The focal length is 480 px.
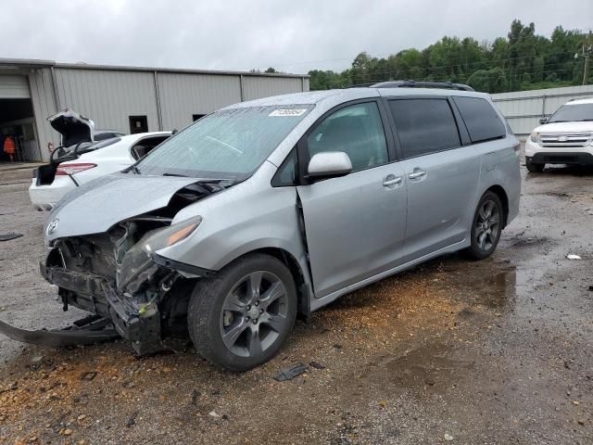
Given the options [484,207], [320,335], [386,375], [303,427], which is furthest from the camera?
[484,207]

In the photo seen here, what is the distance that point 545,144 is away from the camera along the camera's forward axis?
1187 centimetres

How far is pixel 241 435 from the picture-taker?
2584 millimetres

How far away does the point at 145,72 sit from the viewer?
25484 millimetres

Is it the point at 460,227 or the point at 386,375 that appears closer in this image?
the point at 386,375

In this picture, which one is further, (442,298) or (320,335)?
(442,298)

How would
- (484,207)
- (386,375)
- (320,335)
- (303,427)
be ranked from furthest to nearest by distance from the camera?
1. (484,207)
2. (320,335)
3. (386,375)
4. (303,427)

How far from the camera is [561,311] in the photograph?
4.00 m

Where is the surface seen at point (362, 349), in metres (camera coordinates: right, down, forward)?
(0.48, 0.92, 3.44)

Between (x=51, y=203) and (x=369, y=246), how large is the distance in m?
5.37

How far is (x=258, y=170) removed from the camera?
3.25m

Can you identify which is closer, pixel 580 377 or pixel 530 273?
pixel 580 377

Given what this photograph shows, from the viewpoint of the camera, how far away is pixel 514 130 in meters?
32.1

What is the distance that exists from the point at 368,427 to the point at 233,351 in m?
0.97

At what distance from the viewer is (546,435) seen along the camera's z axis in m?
2.50

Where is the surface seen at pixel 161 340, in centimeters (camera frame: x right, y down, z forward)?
(-82, 72, 291)

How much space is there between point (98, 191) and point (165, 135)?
451cm

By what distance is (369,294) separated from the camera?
4465 mm

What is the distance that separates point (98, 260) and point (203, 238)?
37.0 inches

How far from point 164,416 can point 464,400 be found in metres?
1.76

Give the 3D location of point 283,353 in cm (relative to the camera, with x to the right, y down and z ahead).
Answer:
(-9, 94, 341)

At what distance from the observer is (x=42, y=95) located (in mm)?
22938

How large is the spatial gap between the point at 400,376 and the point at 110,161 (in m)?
5.58
